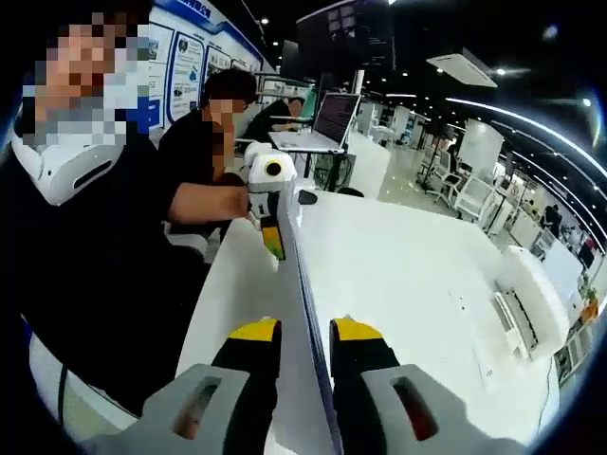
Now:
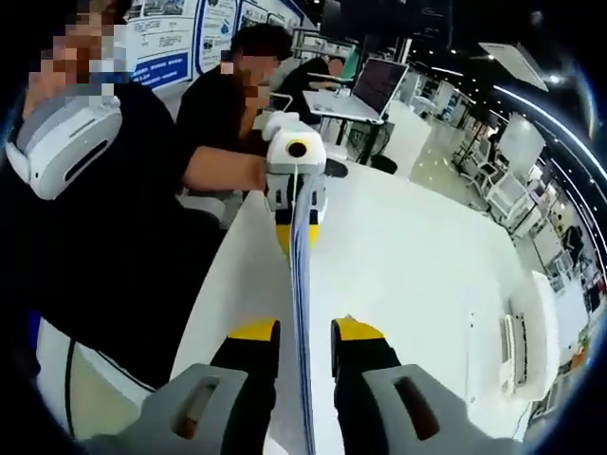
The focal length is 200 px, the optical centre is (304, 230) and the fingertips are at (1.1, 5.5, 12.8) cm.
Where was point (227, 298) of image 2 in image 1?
[223, 311]
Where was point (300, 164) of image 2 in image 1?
[276, 182]
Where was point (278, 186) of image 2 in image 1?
[260, 201]
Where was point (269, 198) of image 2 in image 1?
[254, 213]
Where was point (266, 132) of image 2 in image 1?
[246, 158]
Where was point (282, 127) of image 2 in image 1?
[259, 153]
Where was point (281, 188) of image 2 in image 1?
[262, 203]
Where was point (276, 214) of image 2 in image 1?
[261, 223]
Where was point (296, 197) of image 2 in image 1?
[276, 209]
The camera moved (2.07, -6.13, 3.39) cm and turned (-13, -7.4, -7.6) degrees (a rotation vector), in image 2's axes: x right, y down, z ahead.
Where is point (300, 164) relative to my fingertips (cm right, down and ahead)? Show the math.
In image 1: (276, 182)
Lens distortion: small
Without the rotation = (276, 182) rotated by (13, 7.4, 7.6) degrees = (311, 129)
Parallax in y = 129 - 164 = -35 px
Pixels from centre = 129 - 230 = -101 px
Depth = (focal length · move down - pixels from centre · move ahead) / parallax = (200 · (-6.13) - (-101) · 3.39) / (-35) = (-1226 - (-342.39)) / (-35) = -883.61 / (-35) = 25.2 cm
Right of the camera ≈ -0.6 cm
Down from the camera ≈ -8.6 cm
Offset = (right, down, depth) - fingertips = (-0.6, -8.6, 25.2) - (1.1, 5.5, 12.8) = (-1.7, -14.1, 12.4) cm
Would the fingertips close on that exact spot? no
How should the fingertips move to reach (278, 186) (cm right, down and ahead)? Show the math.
In image 1: (260, 201)
Lens distortion: small
Without the rotation = (260, 201) rotated by (13, 7.4, 7.6) degrees = (292, 149)
Parallax in y = 149 - 186 = -37 px
Pixels from centre = 149 - 230 = -81 px
Depth = (focal length · move down - pixels from centre · move ahead) / parallax = (200 · (-6.13) - (-81) · 3.39) / (-37) = (-1226 - (-274.59)) / (-37) = -951.41 / (-37) = 25.7 cm
Right of the camera = (x - centre x) · depth / focal length = (278 - 304) · 25.7 / 200 = -3.3 cm
Down from the camera = (y - centre y) · depth / focal length = (186 - 230) · 25.7 / 200 = -5.7 cm
Offset = (right, down, depth) - fingertips = (-3.3, -5.7, 25.7) - (1.1, 5.5, 12.8) = (-4.4, -11.2, 12.9) cm
Would the fingertips close on that exact spot? no
